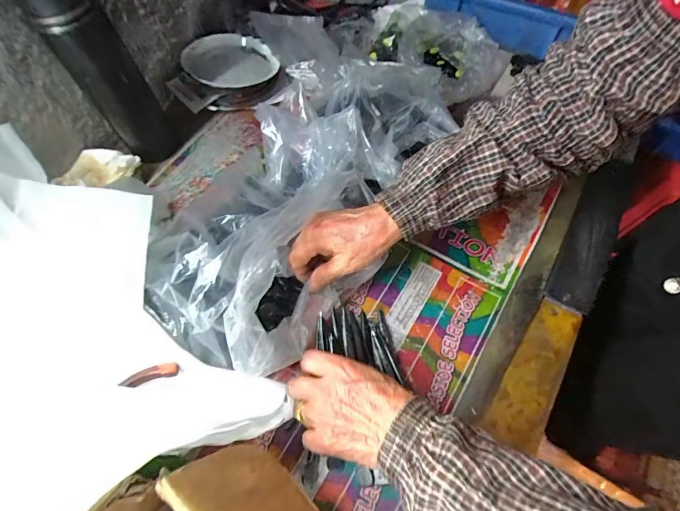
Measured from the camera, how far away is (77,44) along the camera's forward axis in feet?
1.28

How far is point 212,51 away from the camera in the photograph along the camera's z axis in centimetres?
58.3

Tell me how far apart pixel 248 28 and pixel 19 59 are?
310mm

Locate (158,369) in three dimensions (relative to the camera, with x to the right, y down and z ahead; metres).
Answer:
(-0.176, 0.110, 0.364)

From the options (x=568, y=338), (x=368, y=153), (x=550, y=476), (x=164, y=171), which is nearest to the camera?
(x=550, y=476)

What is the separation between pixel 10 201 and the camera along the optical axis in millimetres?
384

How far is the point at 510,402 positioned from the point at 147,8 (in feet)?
2.29

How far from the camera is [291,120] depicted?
0.47 m

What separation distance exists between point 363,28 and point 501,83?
23.9 cm

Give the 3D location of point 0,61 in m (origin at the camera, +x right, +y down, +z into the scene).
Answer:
(-0.365, -0.209, 0.403)

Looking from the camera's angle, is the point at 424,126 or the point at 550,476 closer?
the point at 550,476

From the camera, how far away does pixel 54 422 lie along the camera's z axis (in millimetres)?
382

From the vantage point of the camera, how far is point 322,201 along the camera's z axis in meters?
0.40

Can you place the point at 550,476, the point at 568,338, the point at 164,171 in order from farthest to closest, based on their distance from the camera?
the point at 164,171 → the point at 568,338 → the point at 550,476

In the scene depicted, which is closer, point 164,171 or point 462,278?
point 462,278

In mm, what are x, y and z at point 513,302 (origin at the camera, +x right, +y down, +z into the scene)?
(192, 52, 415)

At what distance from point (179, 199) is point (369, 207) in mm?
281

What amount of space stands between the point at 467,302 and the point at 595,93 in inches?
8.95

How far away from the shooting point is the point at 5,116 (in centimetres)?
42.6

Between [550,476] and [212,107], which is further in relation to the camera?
[212,107]

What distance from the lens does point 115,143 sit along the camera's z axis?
546 millimetres

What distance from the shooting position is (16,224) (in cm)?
37.9

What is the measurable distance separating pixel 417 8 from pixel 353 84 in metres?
0.30
